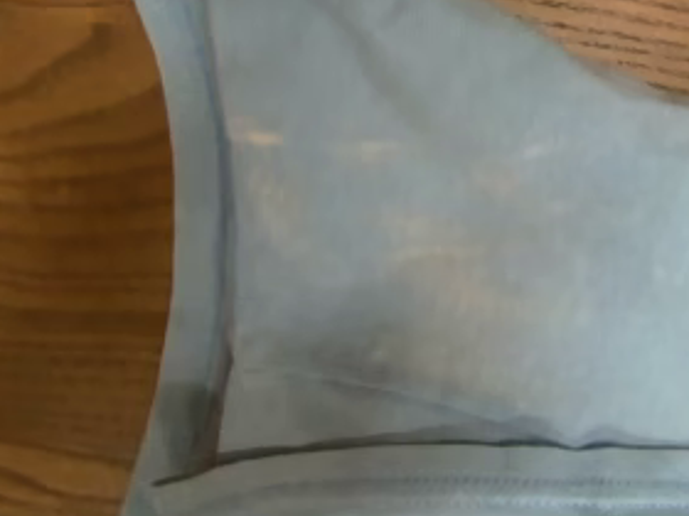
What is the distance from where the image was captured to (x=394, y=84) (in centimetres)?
21.1

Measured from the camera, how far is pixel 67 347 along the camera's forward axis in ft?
0.746

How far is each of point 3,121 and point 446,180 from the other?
0.395ft

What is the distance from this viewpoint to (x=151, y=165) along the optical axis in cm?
21.8

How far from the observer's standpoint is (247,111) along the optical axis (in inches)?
8.37

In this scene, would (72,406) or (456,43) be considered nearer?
(456,43)

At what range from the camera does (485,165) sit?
21.3 centimetres

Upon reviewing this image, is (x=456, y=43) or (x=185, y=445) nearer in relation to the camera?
(x=456, y=43)

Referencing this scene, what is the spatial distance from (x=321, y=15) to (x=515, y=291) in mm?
90

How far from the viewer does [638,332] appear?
0.214 m

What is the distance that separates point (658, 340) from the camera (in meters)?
0.215

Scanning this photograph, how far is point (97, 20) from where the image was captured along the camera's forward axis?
0.212m

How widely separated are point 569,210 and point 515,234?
0.62 inches

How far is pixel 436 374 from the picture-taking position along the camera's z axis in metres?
0.225

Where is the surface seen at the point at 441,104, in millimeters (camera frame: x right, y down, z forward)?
(26, -41, 211)

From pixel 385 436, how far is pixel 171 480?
0.203 ft

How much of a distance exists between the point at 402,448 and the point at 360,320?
39mm

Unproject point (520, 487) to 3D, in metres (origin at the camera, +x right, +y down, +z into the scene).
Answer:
(0.049, 0.064, 0.221)

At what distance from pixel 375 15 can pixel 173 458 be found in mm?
135

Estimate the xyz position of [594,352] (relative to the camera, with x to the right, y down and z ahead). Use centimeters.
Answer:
(6.7, 2.6, 21.4)
